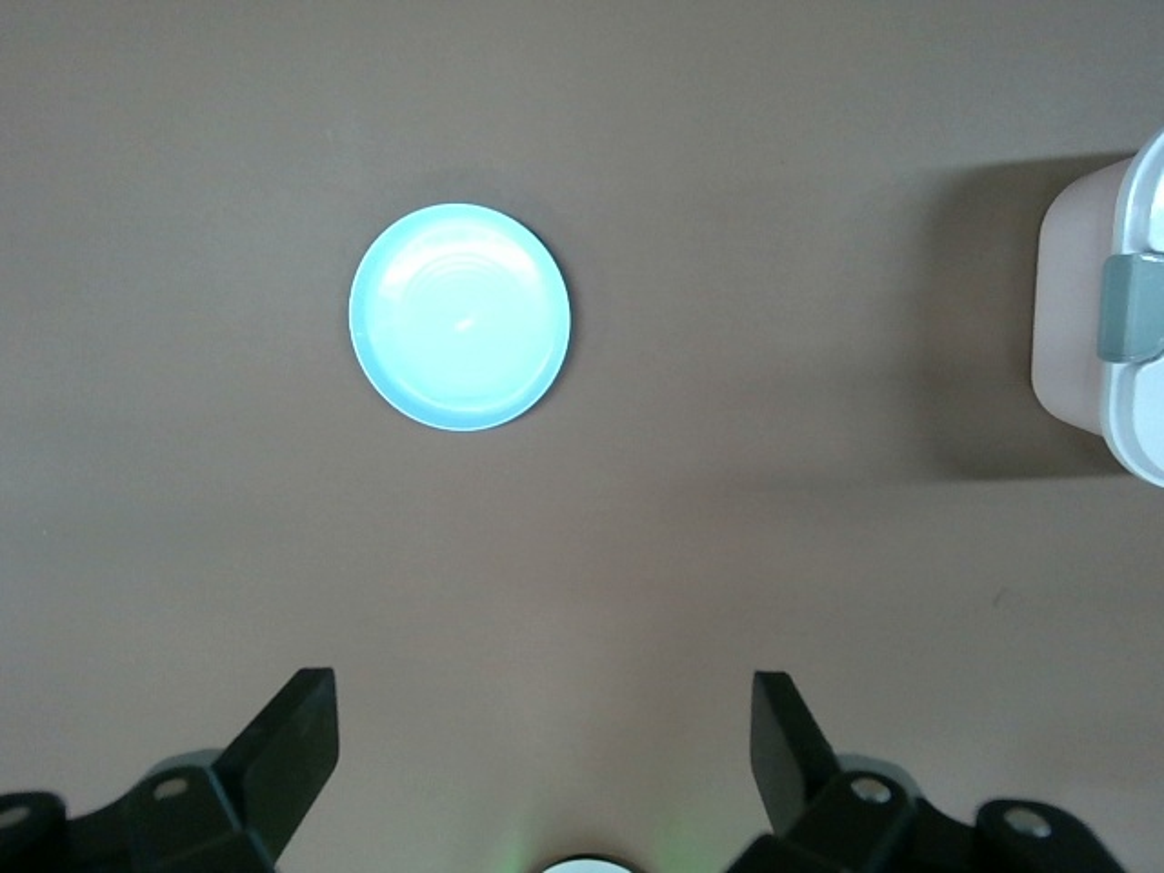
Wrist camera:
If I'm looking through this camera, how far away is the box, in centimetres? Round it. Approximately 42 cm
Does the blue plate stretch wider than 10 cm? Yes
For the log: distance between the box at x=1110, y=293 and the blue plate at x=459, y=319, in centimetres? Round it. Approximately 46 cm
